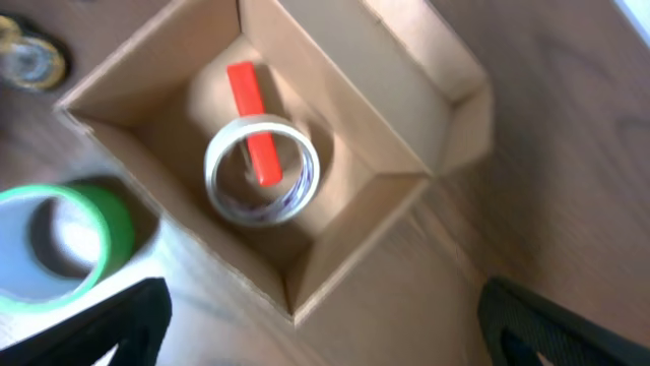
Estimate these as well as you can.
Is the gripper going to be short of the box seen at (387, 100) even after moving 8.7 cm in the direction it points? True or false?
True
With depth held fixed, what translation aligns the gripper with the box seen at (387, 100)? No need to be exact.
5 cm right and 3 cm up, then it's aligned.
How far to go forward till I'm level with the green roll seen at (44, 281)? No need to be exact.
13 cm ahead.
How much do the fingers need to go left or right to get in line with the green roll seen at (44, 281)? No need to be exact.
From here, 23 cm left.
